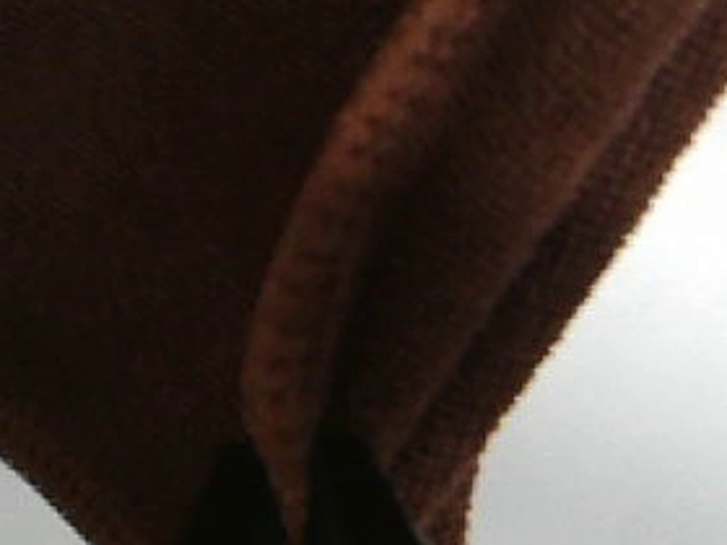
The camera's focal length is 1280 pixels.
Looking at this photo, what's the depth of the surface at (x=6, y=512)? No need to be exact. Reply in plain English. The z-distance from the camera to the surface at (x=6, y=512) is 20 centimetres.
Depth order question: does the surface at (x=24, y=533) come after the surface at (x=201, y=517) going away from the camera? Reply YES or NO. YES
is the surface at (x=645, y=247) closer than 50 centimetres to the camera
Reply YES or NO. YES
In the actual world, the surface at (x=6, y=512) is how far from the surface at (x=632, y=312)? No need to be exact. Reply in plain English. Straight-line distance, the surface at (x=6, y=512) to the surface at (x=632, y=312): 10 centimetres.
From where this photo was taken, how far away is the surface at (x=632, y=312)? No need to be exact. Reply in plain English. From the lens, the surface at (x=632, y=312) is about 21 centimetres away.
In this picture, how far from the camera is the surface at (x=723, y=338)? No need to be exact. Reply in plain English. The camera is separated from the surface at (x=723, y=338) by 21 centimetres.
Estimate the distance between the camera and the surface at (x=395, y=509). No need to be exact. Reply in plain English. Measured from the camera, the surface at (x=395, y=509) is 10 centimetres away.
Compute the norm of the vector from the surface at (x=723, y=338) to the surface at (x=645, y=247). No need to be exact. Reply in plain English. The vector from the surface at (x=723, y=338) to the surface at (x=645, y=247) has a length of 2 centimetres.
